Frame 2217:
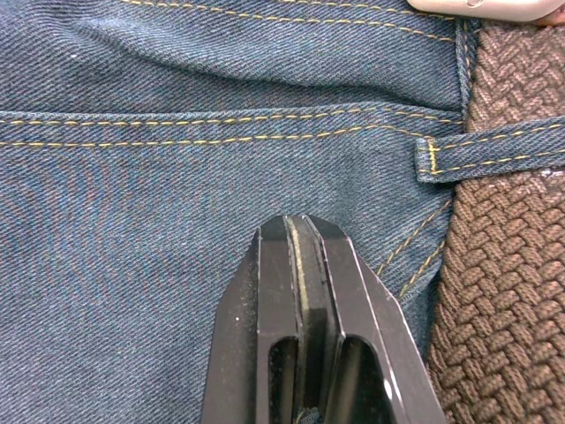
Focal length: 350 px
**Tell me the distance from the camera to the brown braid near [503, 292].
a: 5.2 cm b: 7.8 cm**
b

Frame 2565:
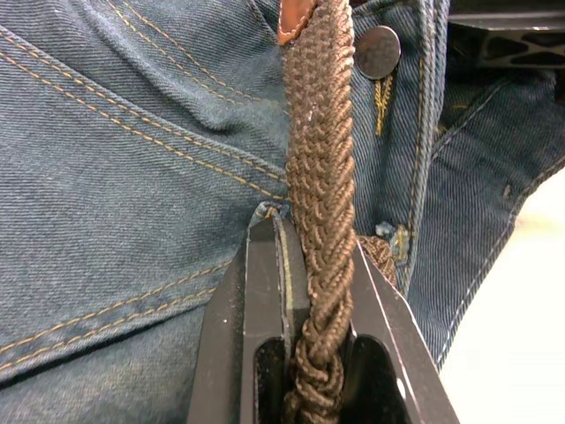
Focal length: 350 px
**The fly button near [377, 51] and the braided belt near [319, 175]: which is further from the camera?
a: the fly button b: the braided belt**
a

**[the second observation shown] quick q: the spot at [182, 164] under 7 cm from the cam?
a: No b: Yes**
a

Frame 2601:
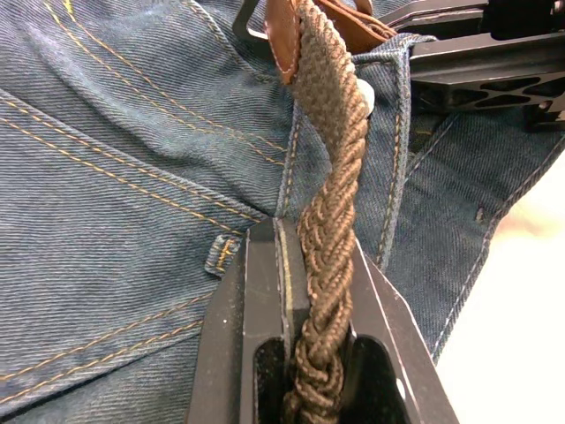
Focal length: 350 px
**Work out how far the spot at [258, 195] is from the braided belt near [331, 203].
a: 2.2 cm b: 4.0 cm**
b

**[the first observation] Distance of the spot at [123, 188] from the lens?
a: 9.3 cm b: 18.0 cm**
a

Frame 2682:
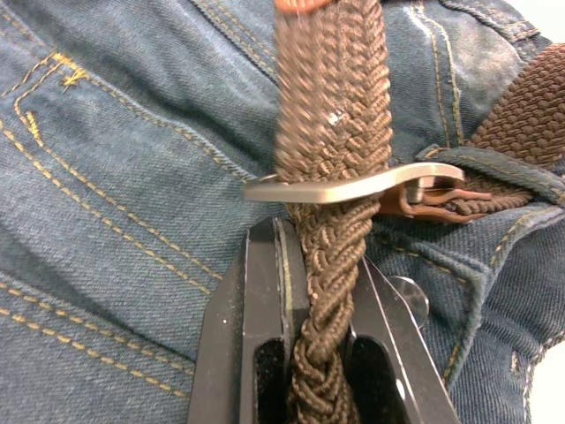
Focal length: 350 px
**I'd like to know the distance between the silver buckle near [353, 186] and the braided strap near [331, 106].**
2.1 cm.

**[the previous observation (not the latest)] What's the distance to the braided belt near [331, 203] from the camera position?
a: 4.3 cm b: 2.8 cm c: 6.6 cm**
c

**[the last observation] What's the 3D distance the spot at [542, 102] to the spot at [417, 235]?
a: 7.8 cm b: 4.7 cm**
a

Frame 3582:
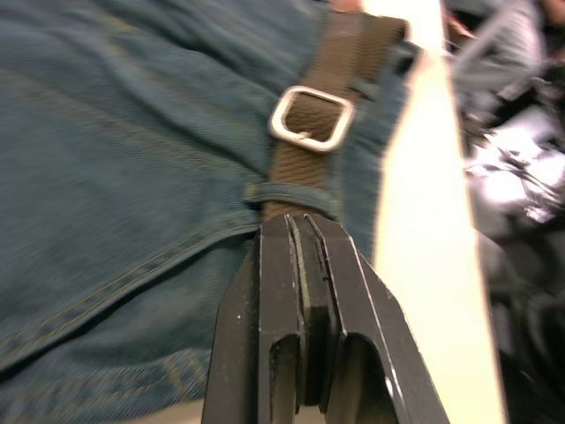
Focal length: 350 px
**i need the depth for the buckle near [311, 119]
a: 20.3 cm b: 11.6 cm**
a

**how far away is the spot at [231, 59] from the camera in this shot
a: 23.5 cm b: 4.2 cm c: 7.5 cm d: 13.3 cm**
a

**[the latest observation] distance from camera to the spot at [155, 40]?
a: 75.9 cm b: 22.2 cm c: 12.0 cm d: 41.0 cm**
b

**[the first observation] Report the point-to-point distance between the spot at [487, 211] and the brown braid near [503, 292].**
2.1 cm.

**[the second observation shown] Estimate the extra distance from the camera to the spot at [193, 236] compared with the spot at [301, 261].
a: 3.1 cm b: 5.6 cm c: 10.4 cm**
a

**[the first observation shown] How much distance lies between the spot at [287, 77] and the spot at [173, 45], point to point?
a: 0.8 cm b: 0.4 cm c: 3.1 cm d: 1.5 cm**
c

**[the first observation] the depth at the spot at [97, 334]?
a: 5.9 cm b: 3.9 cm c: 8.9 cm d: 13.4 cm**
c

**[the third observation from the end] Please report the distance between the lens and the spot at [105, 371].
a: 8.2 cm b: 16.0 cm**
a

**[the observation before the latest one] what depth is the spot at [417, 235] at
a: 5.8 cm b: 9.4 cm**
b

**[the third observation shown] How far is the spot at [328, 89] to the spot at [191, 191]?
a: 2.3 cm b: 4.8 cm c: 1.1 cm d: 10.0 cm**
b

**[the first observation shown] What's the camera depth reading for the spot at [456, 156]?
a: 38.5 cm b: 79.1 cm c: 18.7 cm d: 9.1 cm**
d

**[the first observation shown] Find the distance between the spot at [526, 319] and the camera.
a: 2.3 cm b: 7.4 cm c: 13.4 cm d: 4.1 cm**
b

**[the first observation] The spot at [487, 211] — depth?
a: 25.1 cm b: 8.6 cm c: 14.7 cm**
b

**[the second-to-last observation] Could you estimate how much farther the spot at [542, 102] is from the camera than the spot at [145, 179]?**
2.3 cm.

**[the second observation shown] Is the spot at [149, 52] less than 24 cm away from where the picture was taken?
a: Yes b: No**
a

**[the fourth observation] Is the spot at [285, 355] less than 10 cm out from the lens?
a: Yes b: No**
a

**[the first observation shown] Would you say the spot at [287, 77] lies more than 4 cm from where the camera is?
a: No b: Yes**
b

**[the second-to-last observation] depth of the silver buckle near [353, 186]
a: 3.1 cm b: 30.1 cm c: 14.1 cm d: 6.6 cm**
d

